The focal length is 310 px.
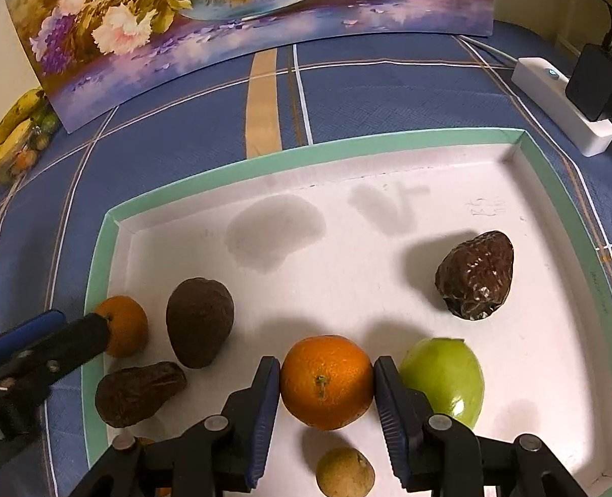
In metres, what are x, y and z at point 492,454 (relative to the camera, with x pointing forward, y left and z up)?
(0.058, -0.050, -0.054)

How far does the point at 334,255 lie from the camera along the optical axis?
169mm

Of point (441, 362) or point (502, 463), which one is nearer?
point (502, 463)

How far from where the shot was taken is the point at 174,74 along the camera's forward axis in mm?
310

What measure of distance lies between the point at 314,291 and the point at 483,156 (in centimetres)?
14.6

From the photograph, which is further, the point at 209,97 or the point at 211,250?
the point at 209,97

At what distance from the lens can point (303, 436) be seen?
0.128 metres

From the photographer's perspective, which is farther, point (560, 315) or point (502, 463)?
point (560, 315)

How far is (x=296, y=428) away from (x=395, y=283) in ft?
0.294

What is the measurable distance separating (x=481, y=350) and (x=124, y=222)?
0.772ft

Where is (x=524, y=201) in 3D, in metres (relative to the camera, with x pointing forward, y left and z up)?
(0.166, -0.142, 0.036)

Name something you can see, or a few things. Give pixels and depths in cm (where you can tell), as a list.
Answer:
- orange [327,393]: 10.3 cm
- black charger [593,85]
- green fruit [452,383]: 9.7 cm

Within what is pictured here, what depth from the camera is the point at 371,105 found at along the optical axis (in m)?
0.221

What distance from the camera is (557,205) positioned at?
142mm

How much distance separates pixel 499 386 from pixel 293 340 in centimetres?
10.9

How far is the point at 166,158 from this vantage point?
23.4cm

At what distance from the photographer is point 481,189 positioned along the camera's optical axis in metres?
0.175

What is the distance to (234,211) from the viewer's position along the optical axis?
19.4cm
